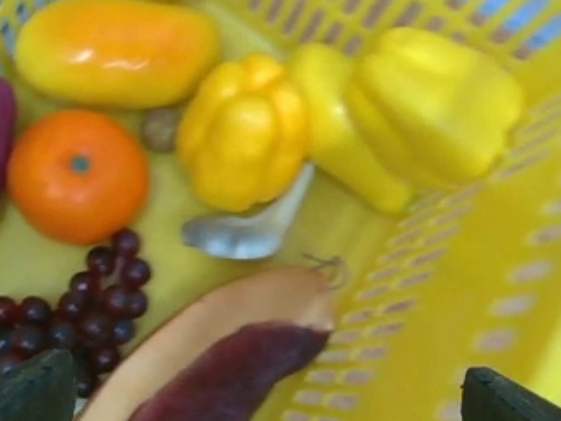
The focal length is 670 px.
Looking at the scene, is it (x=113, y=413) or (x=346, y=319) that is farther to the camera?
(x=346, y=319)

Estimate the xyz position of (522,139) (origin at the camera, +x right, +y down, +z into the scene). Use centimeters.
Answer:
(12.4, -3.6, 35.0)

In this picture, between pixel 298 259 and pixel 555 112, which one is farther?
pixel 298 259

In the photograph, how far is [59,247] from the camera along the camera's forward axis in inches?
15.89

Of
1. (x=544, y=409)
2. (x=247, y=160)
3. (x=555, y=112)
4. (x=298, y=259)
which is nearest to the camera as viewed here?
(x=544, y=409)

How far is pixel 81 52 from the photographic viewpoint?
38.8cm

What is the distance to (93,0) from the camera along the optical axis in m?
0.402

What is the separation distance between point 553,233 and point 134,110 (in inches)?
10.77

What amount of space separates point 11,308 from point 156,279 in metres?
0.088

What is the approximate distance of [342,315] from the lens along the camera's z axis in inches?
16.51

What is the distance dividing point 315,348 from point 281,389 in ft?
0.109

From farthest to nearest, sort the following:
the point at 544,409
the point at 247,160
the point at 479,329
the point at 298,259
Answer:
the point at 298,259
the point at 247,160
the point at 479,329
the point at 544,409

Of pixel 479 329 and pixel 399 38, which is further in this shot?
pixel 399 38

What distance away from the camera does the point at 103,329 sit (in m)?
0.364

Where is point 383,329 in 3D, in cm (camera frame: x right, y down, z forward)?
(5.4, 6.2, 34.6)

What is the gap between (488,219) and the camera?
32.1 cm

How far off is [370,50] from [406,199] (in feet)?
0.323

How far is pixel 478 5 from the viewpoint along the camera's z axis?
1.205 feet

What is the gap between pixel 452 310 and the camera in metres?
0.288

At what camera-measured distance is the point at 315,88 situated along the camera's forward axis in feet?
1.336

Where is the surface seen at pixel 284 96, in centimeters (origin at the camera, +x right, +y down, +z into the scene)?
(0.2, -6.1, 37.3)

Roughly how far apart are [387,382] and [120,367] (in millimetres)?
154

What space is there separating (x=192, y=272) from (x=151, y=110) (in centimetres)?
10.3
